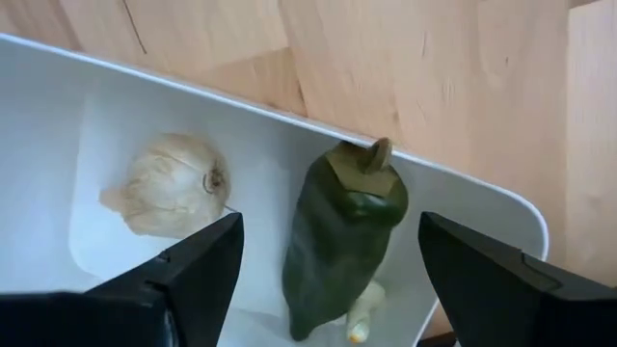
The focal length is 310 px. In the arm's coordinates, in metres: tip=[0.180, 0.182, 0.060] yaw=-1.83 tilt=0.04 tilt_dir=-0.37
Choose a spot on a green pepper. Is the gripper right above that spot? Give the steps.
Green pepper: at (343, 231)
Where the gripper would land: (338, 226)
Gap right in the picture ~ 0.002 m
Gap up in the picture ~ -0.003 m
Picture right, in the arm's axes = (cos(yaw), sin(yaw)) = (cos(-1.83), sin(-1.83)) = (-0.256, -0.967)
Picture up, in the arm's axes = (-sin(yaw), cos(yaw)) = (0.967, -0.256)
Move = gap right * picture right + gap up * picture up = 0.002 * (-0.256, -0.967) + (-0.003) * (0.967, -0.256) = (-0.003, -0.001) m
New position = tip + move = (0.180, 0.182) + (-0.003, -0.001) = (0.177, 0.181) m
Length of the move = sqrt((-0.003)**2 + (-0.001)**2) = 0.003 m
Lined up (within 0.02 m)? 0.003 < 0.02, so yes
